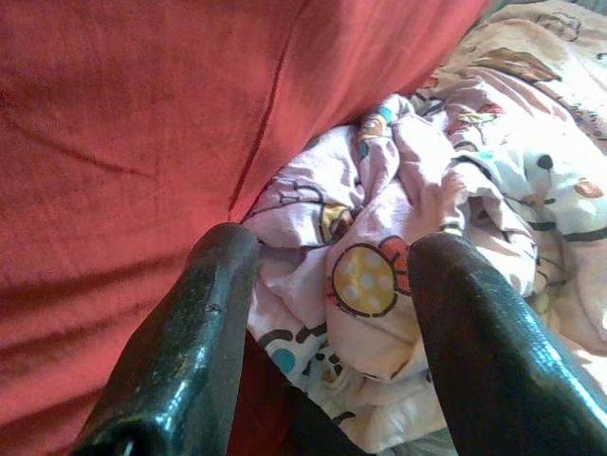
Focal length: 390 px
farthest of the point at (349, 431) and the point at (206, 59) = point at (349, 431)
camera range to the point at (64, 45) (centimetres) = 10.4
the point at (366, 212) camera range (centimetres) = 39.2
